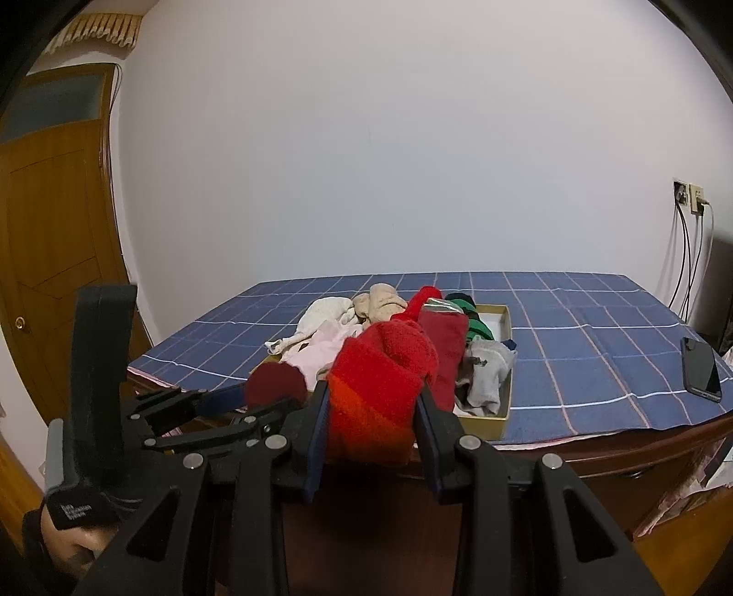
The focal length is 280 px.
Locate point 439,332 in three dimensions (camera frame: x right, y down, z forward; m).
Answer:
(0.068, 0.017, 0.275)

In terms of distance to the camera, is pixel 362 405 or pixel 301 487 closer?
pixel 301 487

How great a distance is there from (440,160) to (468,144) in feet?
0.27

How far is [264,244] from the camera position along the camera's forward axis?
81.7 cm

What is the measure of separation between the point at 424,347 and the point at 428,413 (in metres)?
0.04

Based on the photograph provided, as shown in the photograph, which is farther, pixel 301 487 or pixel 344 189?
pixel 344 189

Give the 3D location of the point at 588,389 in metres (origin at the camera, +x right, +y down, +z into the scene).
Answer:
(0.233, 0.081, 0.228)

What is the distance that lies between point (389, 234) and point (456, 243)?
0.17 m

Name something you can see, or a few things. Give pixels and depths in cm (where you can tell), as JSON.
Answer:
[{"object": "bright red garment", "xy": [380, 390], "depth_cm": 10.3}, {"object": "black phone", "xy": [699, 369]}]

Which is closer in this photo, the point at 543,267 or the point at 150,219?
the point at 543,267

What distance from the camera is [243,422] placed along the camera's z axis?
136mm

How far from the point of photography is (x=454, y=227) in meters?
0.64

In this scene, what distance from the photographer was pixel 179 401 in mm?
149

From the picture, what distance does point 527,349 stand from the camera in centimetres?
32.7

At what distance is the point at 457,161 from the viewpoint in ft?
1.85

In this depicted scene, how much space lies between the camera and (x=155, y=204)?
2.981ft

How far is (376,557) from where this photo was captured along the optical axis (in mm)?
221

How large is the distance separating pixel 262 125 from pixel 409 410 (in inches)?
34.44
